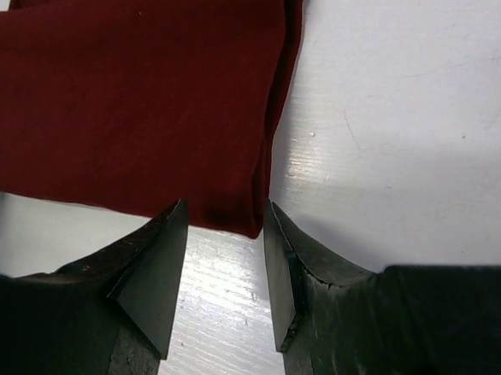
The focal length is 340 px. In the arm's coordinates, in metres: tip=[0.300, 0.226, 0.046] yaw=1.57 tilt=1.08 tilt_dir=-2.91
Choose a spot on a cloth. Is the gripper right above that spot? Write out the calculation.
Cloth: at (125, 90)
Spot straight below the gripper: (240, 211)
Offset right in the picture ≈ -0.074 m
Offset up in the picture ≈ 0.073 m
Picture right, in the arm's axes = (cos(yaw), sin(yaw)) = (cos(1.57), sin(1.57)) = (0.001, 1.000)
Picture up, in the arm's axes = (-sin(yaw), cos(yaw)) = (-1.000, 0.001)
Move = offset right × picture right + offset up × picture up = -0.074 × (0.001, 1.000) + 0.073 × (-1.000, 0.001) = (-0.073, -0.074) m
Goal = tip + move = (0.300, 0.226) + (-0.073, -0.074) = (0.227, 0.152) m
Length of the move = √((-0.073)² + (-0.074)²) = 0.104 m
Lined up (within 0.02 m)? 0.104 ≥ 0.02, so no
